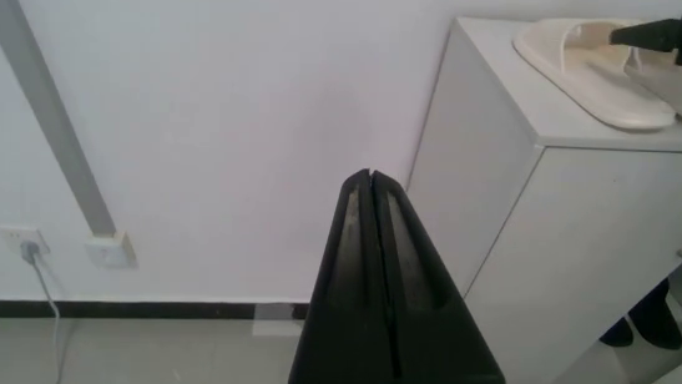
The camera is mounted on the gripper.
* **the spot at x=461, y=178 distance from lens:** 48.0cm
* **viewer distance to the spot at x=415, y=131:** 63.6cm
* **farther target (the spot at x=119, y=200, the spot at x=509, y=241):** the spot at x=119, y=200
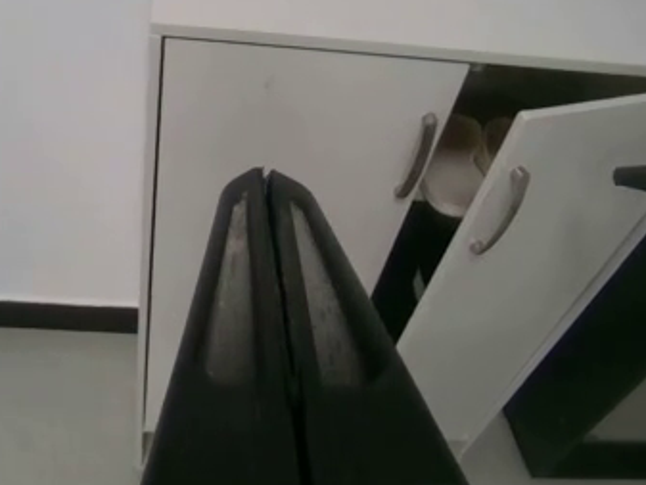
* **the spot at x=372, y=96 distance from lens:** 50.5cm
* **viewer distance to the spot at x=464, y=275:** 63.1cm
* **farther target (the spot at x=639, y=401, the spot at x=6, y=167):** the spot at x=639, y=401
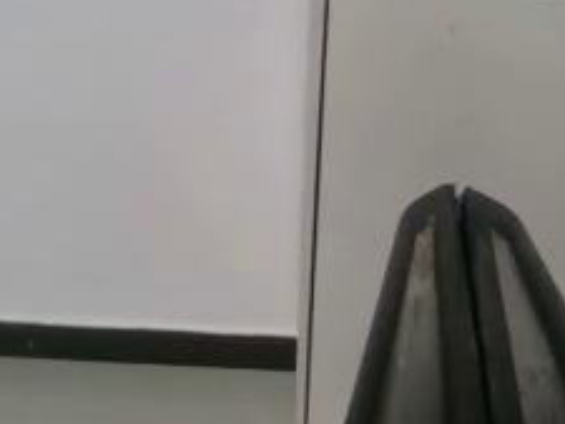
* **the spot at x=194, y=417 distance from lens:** 111.1cm
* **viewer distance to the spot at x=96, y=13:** 84.0cm
